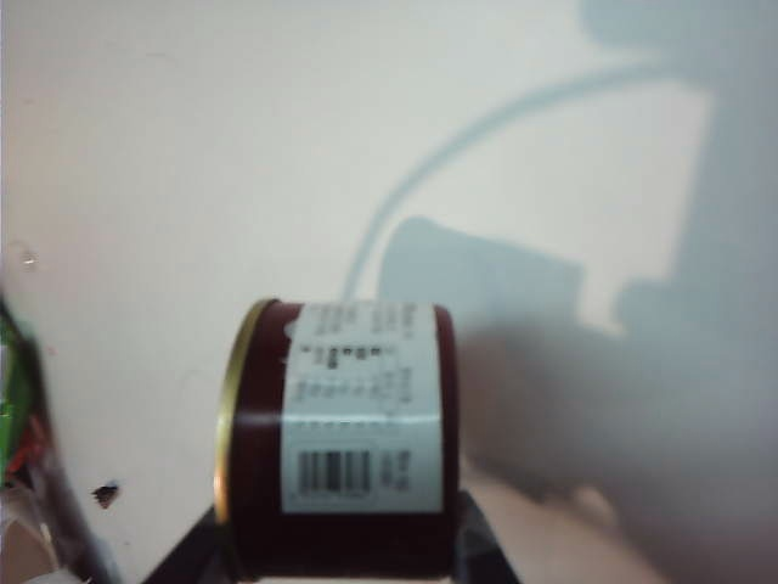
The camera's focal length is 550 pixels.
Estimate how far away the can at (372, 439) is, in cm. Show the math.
Physical span ≈ 3.7 cm
Edges: (216, 439), (457, 439)
Apparent span = 457 - 216 = 241 px
Distance from the camera = focal length * physical span / apparent span = 550 * 3.7 / 241 = 8.4 cm
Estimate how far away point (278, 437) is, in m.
0.084
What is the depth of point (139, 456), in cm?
34.5
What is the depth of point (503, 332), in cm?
13.4
